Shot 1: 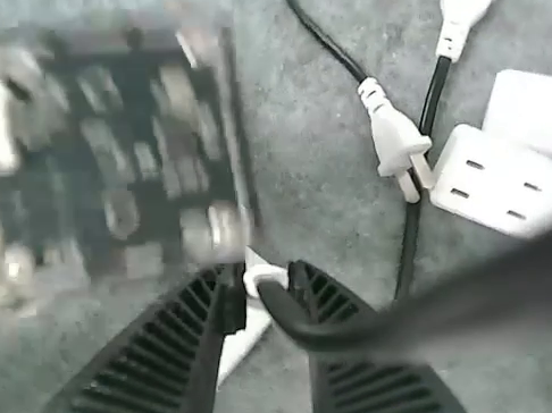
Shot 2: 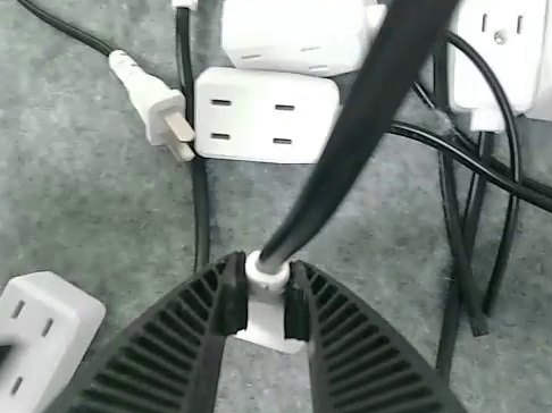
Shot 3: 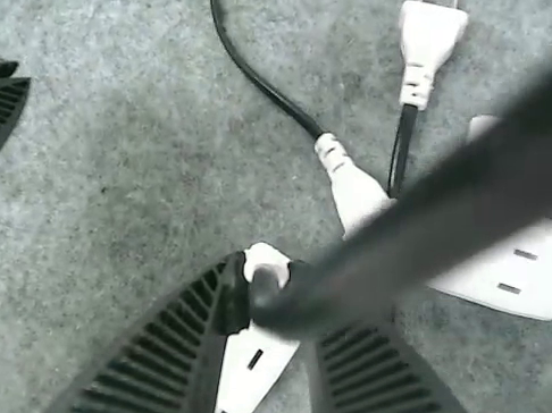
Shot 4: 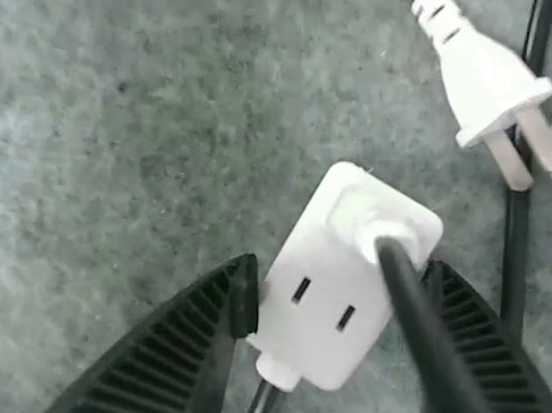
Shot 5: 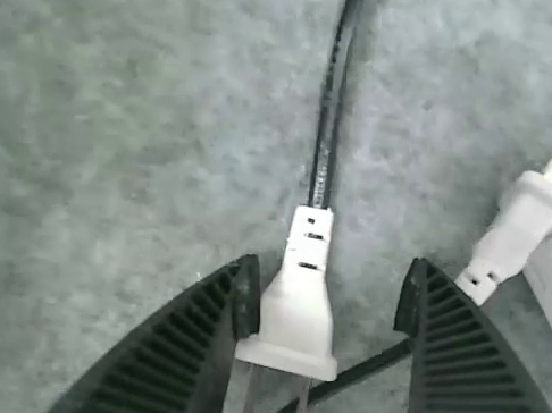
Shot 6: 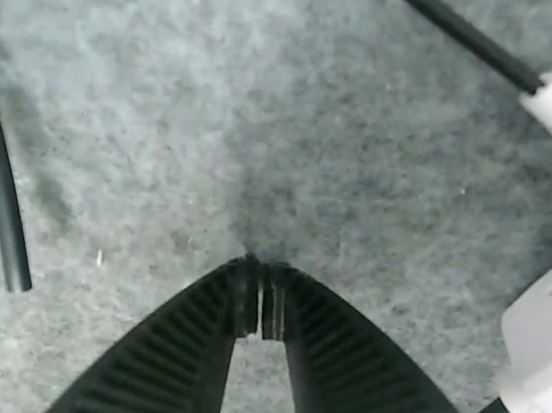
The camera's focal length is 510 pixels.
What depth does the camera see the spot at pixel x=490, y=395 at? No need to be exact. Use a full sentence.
The z-distance from the camera to the spot at pixel x=490, y=395 is 142 mm.
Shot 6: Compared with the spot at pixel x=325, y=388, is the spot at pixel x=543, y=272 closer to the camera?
No
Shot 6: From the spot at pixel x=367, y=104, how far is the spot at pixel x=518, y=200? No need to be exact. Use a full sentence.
A straight line from the spot at pixel x=367, y=104 to the spot at pixel x=518, y=200 would be 39 mm long.
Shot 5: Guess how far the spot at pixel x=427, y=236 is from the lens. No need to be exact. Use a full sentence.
The z-distance from the camera to the spot at pixel x=427, y=236 is 144 mm.
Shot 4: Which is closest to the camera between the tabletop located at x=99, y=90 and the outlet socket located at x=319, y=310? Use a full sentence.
Comparing the tabletop located at x=99, y=90 with the outlet socket located at x=319, y=310, the nearer to the camera is the outlet socket.
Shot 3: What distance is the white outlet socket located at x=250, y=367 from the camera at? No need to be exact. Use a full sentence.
The distance between the lens and the white outlet socket located at x=250, y=367 is 177 mm.
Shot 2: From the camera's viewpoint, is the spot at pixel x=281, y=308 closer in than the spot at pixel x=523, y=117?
Yes
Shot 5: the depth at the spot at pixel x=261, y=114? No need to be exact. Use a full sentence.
The estimated depth of the spot at pixel x=261, y=114 from the camera is 135 mm.
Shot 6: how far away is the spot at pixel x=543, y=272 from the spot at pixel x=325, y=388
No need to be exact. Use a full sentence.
The actual distance between the spot at pixel x=325, y=388 and the spot at pixel x=543, y=272 is close to 64 mm.
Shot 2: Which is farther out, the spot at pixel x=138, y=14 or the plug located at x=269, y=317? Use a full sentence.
Ranking the spot at pixel x=138, y=14 and the plug located at x=269, y=317 by depth, the farther comes out as the spot at pixel x=138, y=14.
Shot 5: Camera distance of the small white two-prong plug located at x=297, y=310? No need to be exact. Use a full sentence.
Looking through the camera, the small white two-prong plug located at x=297, y=310 is about 134 mm away.
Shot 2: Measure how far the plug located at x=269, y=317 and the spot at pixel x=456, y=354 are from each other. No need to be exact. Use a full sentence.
The direct distance between the plug located at x=269, y=317 and the spot at pixel x=456, y=354 works out to 90 mm.
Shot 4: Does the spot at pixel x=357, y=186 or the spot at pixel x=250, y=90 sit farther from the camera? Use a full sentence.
Of the two, the spot at pixel x=357, y=186 and the spot at pixel x=250, y=90, the farther is the spot at pixel x=250, y=90.
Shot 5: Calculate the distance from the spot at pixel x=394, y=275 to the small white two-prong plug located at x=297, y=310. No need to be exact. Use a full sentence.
From the spot at pixel x=394, y=275 to the small white two-prong plug located at x=297, y=310 it is 30 mm.
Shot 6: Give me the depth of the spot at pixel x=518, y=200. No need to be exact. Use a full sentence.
The distance from the camera to the spot at pixel x=518, y=200 comes out to 109 mm.
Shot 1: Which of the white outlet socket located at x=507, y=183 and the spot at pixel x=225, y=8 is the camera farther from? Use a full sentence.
Comparing the white outlet socket located at x=507, y=183 with the spot at pixel x=225, y=8, the object at greater depth is the spot at pixel x=225, y=8.
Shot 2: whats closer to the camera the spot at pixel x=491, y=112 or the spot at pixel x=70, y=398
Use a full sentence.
Looking at the spot at pixel x=491, y=112 and the spot at pixel x=70, y=398, what sits nearer the lens is the spot at pixel x=70, y=398.
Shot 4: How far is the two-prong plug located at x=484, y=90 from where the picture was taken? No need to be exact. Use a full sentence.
The two-prong plug located at x=484, y=90 is at a depth of 120 mm.
